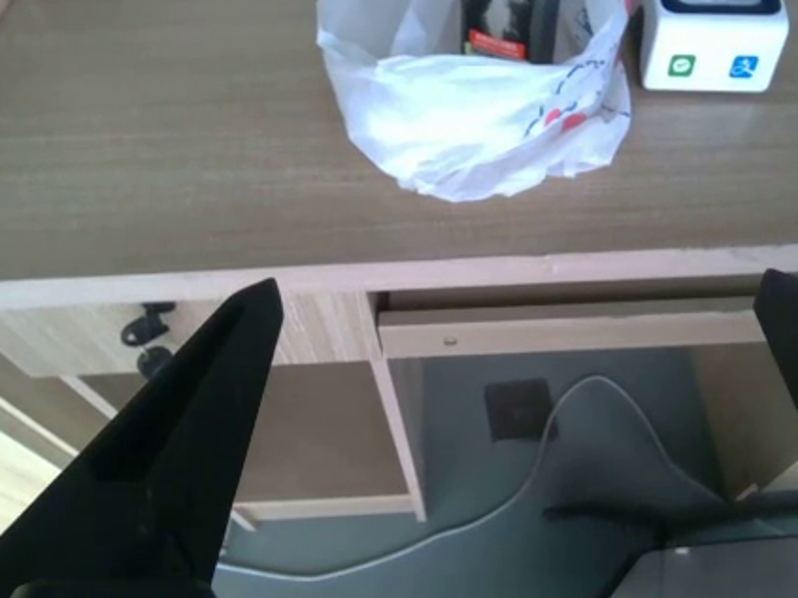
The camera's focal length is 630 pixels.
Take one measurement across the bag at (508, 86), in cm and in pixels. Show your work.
Real size ≈ 19.8 cm
Edge pixels: (332, 86), (627, 86)
Size in the image = 627 - 332 = 295 px
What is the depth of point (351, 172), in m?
0.429
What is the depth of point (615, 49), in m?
0.398
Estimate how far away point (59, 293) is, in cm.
39.1
